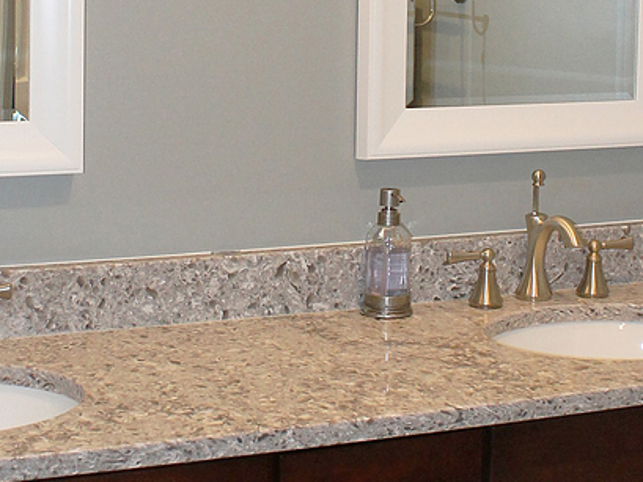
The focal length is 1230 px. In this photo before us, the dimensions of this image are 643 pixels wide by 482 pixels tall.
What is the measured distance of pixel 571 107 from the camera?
6.64 feet

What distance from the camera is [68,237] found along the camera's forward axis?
1.74m

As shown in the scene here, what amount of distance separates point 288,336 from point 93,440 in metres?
0.46

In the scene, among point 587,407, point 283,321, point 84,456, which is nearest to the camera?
point 84,456

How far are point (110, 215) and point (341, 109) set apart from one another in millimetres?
393

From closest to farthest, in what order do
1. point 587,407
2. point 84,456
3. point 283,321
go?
point 84,456 → point 587,407 → point 283,321

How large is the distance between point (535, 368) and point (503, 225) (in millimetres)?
448

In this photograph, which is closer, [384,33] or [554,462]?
[554,462]

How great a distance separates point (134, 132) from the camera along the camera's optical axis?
1.75 metres

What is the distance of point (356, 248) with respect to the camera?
1891mm

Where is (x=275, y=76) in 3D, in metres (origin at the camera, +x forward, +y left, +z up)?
(1.83, 0.07, 0.25)

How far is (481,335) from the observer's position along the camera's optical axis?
5.84ft

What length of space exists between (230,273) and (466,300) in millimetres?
400

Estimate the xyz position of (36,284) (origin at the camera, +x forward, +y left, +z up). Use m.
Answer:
(1.70, 0.40, -0.06)

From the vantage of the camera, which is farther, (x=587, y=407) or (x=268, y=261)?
(x=268, y=261)

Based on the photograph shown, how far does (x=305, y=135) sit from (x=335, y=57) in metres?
0.13

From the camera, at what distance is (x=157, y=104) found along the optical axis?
5.77 ft

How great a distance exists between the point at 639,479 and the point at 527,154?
62 centimetres

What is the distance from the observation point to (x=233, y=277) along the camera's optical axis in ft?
5.95

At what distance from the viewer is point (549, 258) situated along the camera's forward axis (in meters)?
2.03

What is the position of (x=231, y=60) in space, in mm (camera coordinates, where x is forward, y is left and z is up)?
(1791, 132, 266)

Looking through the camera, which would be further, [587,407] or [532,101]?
[532,101]

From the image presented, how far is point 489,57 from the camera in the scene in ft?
6.42
